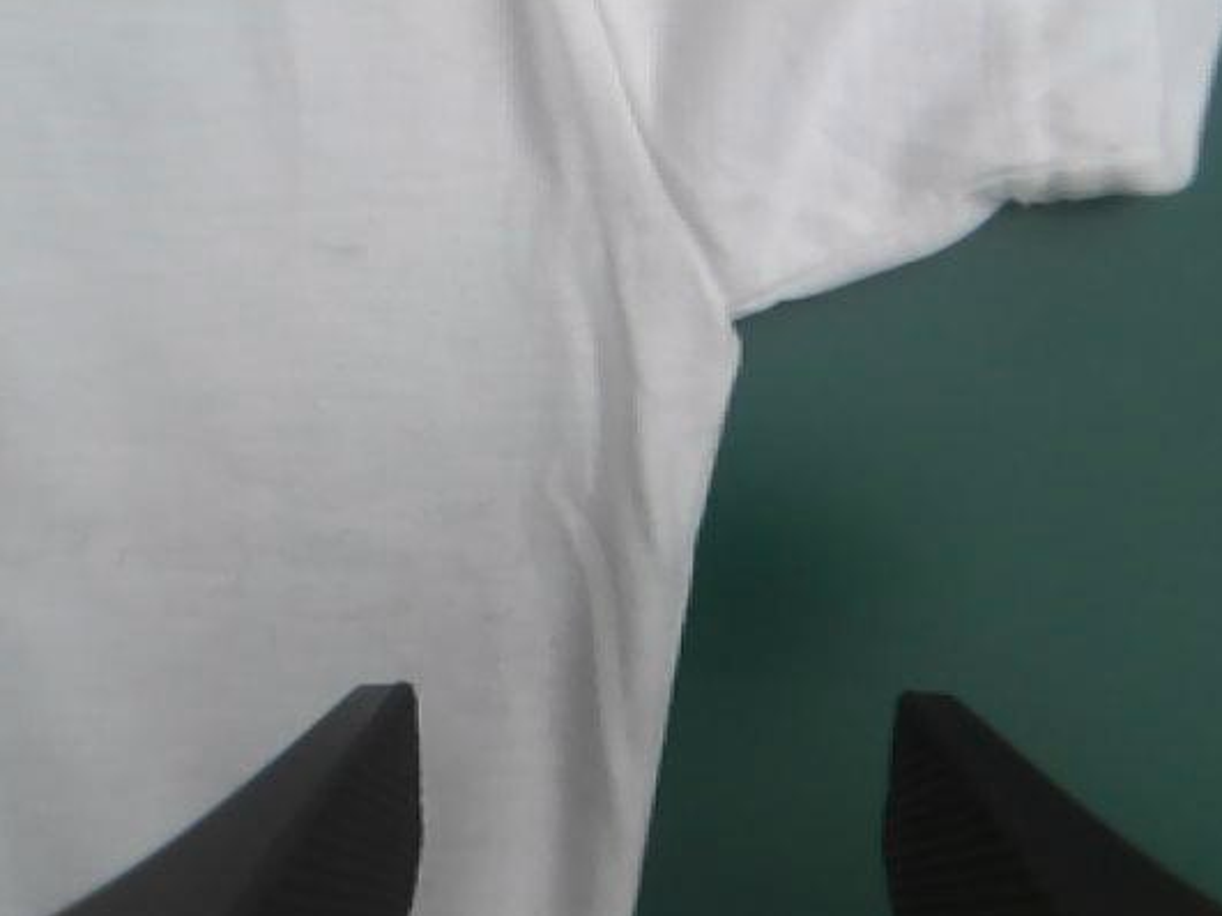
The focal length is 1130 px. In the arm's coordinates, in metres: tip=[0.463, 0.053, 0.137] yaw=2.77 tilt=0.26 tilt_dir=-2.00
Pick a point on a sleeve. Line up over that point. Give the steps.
Sleeve: pixel (990, 88)
Spot straight below the gripper: (643, 634)
Error right in the image ~ 0.051 m
Error up in the image ~ 0.086 m
Image right, in the arm's axes = (cos(yaw), sin(yaw)) = (cos(2.77), sin(2.77)) = (-0.932, 0.363)
Image up, in the arm's axes = (-sin(yaw), cos(yaw)) = (-0.363, -0.932)
Move = error right * image right + error up * image up = 0.051 * (-0.932, 0.363) + 0.086 * (-0.363, -0.932) = (-0.079, -0.062) m
Target = tip + move = (0.463, 0.053) + (-0.079, -0.062) = (0.384, -0.009) m
Distance to move = sqrt((-0.079)**2 + (-0.062)**2) = 0.100 m
Lined up to begin with (within 0.02 m)? 0.100 >= 0.02, so no
